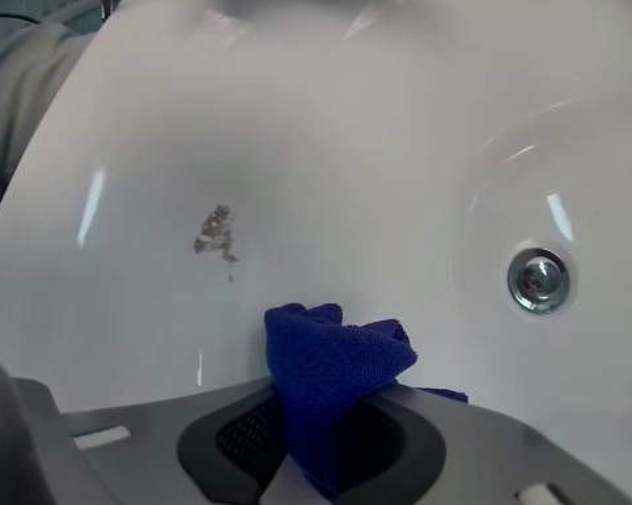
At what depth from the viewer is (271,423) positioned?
69mm

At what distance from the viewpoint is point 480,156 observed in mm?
171

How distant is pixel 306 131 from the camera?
15.3 centimetres

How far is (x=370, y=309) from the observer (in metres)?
0.15

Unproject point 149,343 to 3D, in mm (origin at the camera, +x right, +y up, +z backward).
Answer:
(-106, -54, -95)

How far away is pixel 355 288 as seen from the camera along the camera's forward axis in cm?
14.7

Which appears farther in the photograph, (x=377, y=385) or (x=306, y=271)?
(x=306, y=271)

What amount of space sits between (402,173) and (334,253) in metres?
0.10

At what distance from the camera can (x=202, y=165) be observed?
13.3 centimetres

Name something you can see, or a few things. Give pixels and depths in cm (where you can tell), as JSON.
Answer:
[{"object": "round metal drain", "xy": [538, 279]}, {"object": "bunched blue cloth", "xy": [333, 363], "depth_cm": 7.4}]

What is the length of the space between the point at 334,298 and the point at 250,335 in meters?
0.07

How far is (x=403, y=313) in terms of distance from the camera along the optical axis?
6.02 inches

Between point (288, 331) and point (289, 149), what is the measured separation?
136mm

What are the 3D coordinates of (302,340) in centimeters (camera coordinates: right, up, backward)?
(-0.6, -3.9, -8.1)

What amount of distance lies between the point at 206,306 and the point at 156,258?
0.150ft

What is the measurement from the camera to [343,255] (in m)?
0.15

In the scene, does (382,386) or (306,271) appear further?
(306,271)

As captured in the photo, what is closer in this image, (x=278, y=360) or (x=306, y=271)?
(x=278, y=360)
